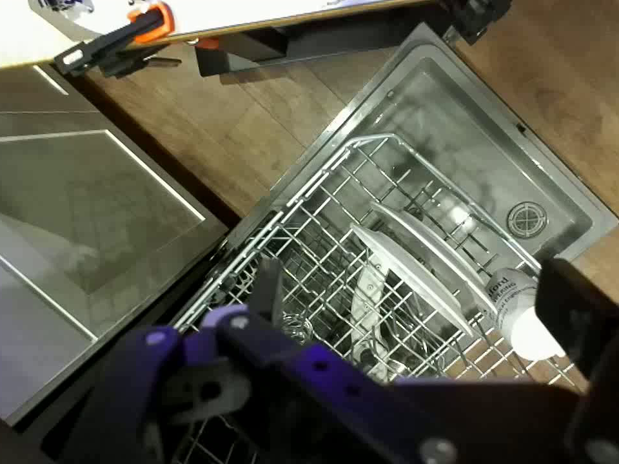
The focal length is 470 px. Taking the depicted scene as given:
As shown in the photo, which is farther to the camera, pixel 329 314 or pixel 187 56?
pixel 187 56

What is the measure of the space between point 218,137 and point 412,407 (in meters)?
1.25

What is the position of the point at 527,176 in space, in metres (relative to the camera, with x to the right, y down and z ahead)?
(0.460, -0.116, 0.982)

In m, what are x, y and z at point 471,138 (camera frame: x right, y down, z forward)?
(0.340, -0.196, 0.981)

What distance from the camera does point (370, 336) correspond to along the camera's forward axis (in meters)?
0.72

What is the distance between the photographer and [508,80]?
1.14 m

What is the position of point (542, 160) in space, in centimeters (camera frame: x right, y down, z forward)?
(48.0, -14.8, 95.8)

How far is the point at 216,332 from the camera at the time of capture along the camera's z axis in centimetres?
11.3

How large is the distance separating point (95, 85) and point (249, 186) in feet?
1.59

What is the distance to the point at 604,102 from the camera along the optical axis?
1.12 metres

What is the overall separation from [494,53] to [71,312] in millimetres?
1052

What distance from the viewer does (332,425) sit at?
0.260ft

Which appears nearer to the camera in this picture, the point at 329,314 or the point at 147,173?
the point at 329,314

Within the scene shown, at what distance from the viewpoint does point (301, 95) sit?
121.1 centimetres

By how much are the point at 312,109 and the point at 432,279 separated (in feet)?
2.64

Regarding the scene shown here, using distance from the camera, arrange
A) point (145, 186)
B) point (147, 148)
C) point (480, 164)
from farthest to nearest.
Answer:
point (147, 148) → point (145, 186) → point (480, 164)

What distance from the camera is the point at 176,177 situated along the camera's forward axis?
1.31 metres

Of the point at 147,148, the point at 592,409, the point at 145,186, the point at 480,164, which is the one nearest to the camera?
the point at 592,409

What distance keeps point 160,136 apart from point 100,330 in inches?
30.10

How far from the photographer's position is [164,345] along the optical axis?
4.16 inches

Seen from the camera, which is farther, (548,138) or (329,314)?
(548,138)

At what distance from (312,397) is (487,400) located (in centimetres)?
3.5

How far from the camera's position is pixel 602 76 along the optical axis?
1.11 meters
